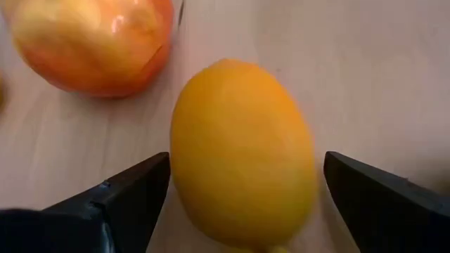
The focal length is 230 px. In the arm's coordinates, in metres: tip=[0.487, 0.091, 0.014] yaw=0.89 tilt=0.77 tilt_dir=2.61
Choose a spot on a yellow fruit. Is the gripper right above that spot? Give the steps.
Yellow fruit: at (242, 159)
Spot straight below the gripper: (246, 165)
Gap right in the picture ≈ 0.000 m
Gap up in the picture ≈ -0.006 m, ignoring height (the point only appears above the landing spot because of the viewpoint)
Picture right, in the arm's axes = (cos(yaw), sin(yaw)) = (cos(0.89), sin(0.89)) = (0.629, 0.777)
Picture up, in the arm's axes = (-sin(yaw), cos(yaw)) = (-0.777, 0.629)
Move = gap right × picture right + gap up × picture up = 0.000 × (0.629, 0.777) + (-0.006) × (-0.777, 0.629) = (0.005, -0.004) m
New position = tip + move = (0.487, 0.091) + (0.005, -0.004) = (0.492, 0.087) m
Length of the move = √(0.005² + (-0.004)²) = 0.006 m
Lined up (within 0.02 m)? 0.006 < 0.02, so yes
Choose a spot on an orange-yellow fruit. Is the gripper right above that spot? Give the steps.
Orange-yellow fruit: at (93, 42)
Spot straight below the gripper: (246, 165)
Gap right in the picture ≈ -0.062 m
Gap up in the picture ≈ 0.046 m
Picture right, in the arm's axes = (cos(yaw), sin(yaw)) = (cos(0.89), sin(0.89)) = (0.629, 0.777)
Picture up, in the arm's axes = (-sin(yaw), cos(yaw)) = (-0.777, 0.629)
Move = gap right × picture right + gap up × picture up = -0.062 × (0.629, 0.777) + 0.046 × (-0.777, 0.629) = (-0.075, -0.019) m
New position = tip + move = (0.487, 0.091) + (-0.075, -0.019) = (0.412, 0.072) m
Length of the move = √((-0.075)² + (-0.019)²) = 0.077 m
Lined up (within 0.02 m)? 0.077 ≥ 0.02, so no
